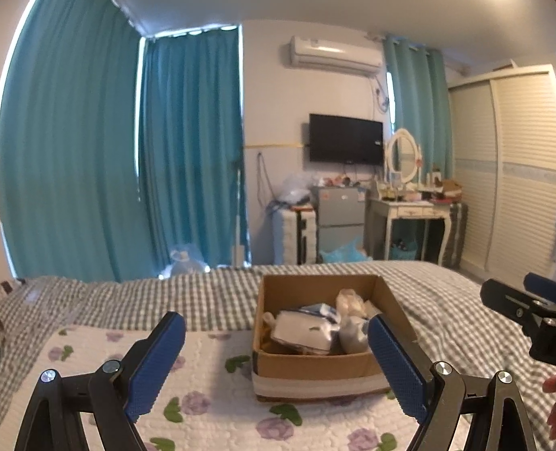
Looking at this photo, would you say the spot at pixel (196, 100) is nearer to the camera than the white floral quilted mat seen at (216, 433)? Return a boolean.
False
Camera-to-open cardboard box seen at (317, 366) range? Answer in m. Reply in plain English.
The depth is 0.25 metres.
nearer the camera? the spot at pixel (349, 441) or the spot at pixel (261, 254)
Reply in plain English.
Pretty sure it's the spot at pixel (349, 441).
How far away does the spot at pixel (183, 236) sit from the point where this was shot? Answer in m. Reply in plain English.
Close to 2.14 metres.
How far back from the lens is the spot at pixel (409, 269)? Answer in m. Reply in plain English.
About 0.63 metres from the camera.
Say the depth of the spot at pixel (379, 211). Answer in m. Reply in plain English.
I'd estimate 1.99 metres.
